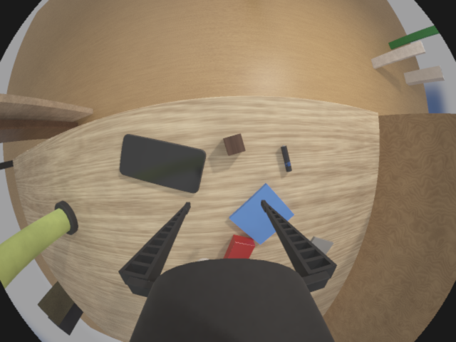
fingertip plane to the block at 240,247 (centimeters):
5.5
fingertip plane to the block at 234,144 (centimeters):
6.0
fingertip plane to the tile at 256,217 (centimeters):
7.5
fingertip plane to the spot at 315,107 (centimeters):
9.0
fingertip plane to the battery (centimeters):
7.6
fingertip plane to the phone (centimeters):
6.8
